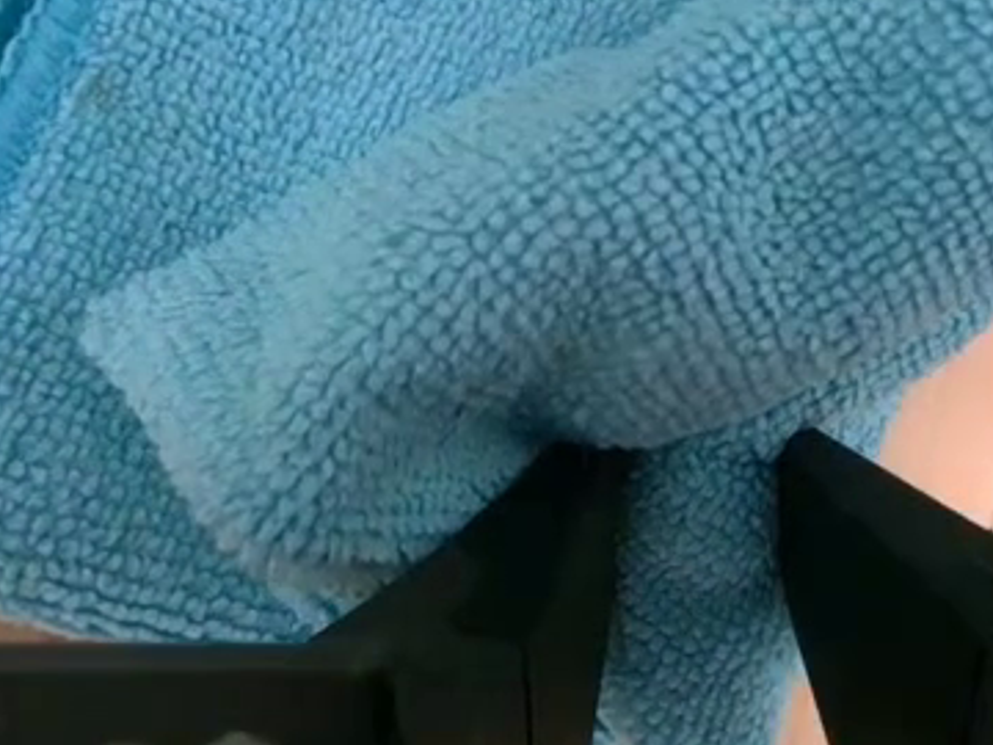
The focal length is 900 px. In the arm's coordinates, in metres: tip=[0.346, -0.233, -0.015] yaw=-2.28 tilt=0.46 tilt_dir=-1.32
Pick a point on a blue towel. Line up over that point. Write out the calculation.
Blue towel: at (511, 125)
Going straight down, the gripper lands at: (683, 466)
Offset right in the image: about -0.025 m
Offset up in the image: about 0.037 m
Image right, in the arm's axes = (cos(yaw), sin(yaw)) = (cos(-2.28), sin(-2.28)) = (-0.651, -0.759)
Image up, in the arm's axes = (-sin(yaw), cos(yaw)) = (0.759, -0.651)
Move = offset right * image right + offset up * image up = -0.025 * (-0.651, -0.759) + 0.037 * (0.759, -0.651) = (0.044, -0.005) m
Goal = tip + move = (0.346, -0.233) + (0.044, -0.005) = (0.390, -0.238) m
Length of the move = sqrt(0.044^2 + (-0.005)^2) = 0.044 m
Lined up before moving (within 0.02 m)? 0.044 >= 0.02, so no
